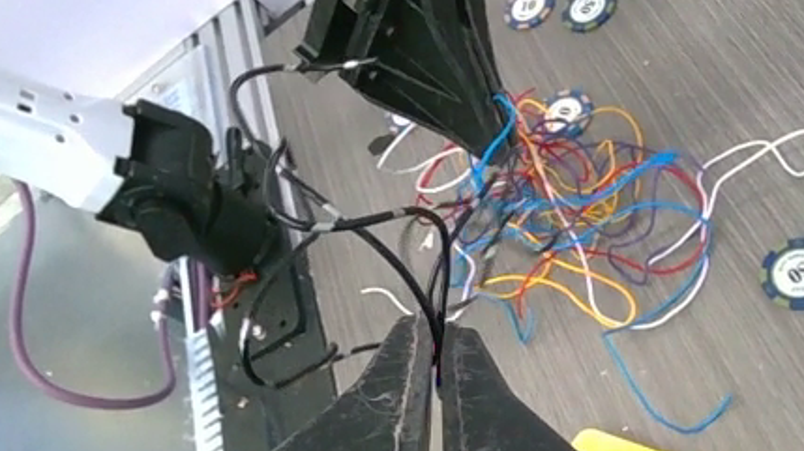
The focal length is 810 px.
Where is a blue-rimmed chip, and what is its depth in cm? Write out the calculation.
Location: (803, 270)
Endpoints: (802, 238), (802, 309)
Size in the image = 309 − 238 = 71 px
Actual size ≈ 3.9 cm
Depth = focal length × actual size ÷ size in the image = 810 × 3.9 ÷ 71 = 44.5 cm
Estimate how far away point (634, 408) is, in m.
0.442
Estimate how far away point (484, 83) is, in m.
0.376
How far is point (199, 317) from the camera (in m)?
0.659
